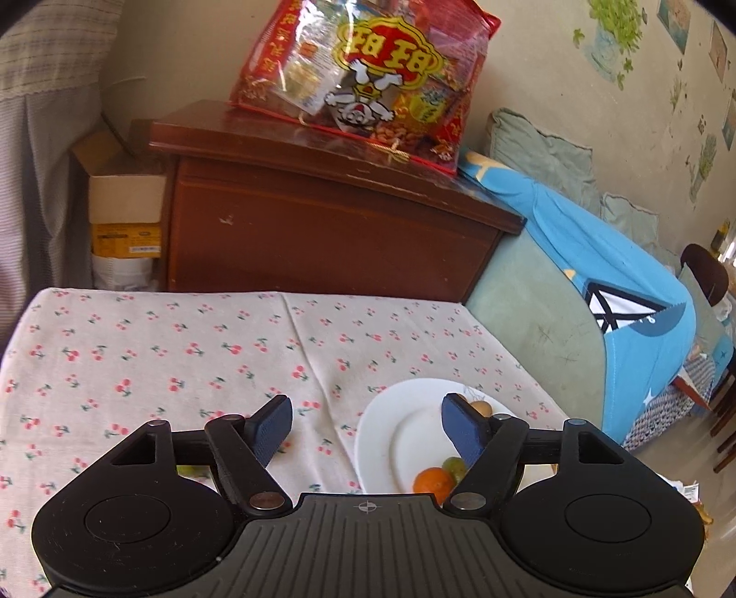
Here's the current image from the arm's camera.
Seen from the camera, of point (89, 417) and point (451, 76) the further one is point (451, 76).
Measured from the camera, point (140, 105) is 49cm away.
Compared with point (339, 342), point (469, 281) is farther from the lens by 17cm.
